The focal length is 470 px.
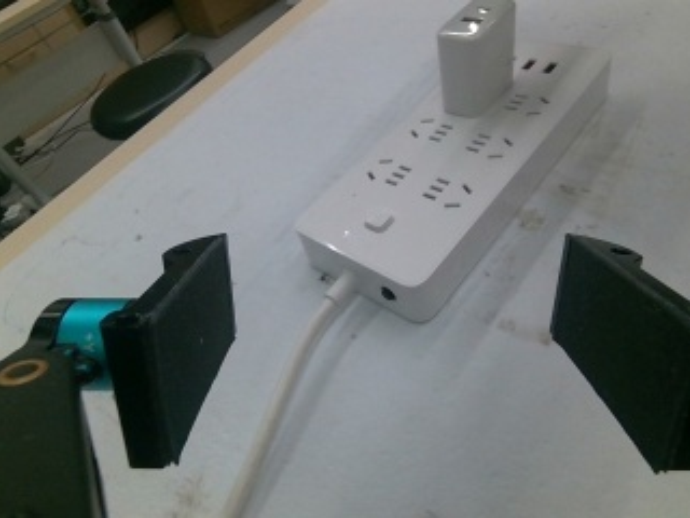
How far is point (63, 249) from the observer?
1.142ft

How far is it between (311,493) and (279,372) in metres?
0.06

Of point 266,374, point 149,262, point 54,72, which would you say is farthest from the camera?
point 54,72

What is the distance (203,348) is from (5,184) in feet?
7.30

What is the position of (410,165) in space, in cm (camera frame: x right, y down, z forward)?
(3.7, -5.3, 26.2)

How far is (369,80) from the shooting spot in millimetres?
397

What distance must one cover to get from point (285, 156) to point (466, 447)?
9.69 inches

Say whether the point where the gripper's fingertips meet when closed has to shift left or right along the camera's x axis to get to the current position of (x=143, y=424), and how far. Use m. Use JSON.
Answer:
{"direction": "left", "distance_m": 0.044}

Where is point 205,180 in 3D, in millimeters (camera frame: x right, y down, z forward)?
(-107, -61, 360)

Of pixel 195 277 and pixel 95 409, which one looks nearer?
pixel 195 277

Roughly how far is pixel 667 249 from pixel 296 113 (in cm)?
28.5

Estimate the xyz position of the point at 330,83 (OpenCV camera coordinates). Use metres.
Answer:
(-0.012, -0.156, 0.413)

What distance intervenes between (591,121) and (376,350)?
20.3cm

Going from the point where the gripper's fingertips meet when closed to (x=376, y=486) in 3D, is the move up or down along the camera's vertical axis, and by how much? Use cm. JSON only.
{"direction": "down", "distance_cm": 8.3}

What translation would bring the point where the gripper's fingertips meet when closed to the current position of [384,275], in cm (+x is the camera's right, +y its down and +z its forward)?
(0.6, 0.1, 10.1)

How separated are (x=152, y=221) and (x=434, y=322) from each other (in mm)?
227

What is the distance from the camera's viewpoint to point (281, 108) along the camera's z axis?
0.40 metres

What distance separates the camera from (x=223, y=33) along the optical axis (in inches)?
104.52

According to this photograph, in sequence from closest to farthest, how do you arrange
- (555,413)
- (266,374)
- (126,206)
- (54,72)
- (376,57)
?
(555,413), (266,374), (126,206), (376,57), (54,72)

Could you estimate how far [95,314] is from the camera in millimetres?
80

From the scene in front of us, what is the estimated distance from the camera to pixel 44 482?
4.6 centimetres

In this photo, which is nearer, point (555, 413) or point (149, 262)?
point (555, 413)

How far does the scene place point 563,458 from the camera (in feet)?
0.56

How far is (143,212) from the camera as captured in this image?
35.2 centimetres

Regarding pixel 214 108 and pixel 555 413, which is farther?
pixel 214 108

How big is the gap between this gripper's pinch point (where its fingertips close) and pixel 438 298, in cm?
11.4

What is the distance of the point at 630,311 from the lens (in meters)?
0.08
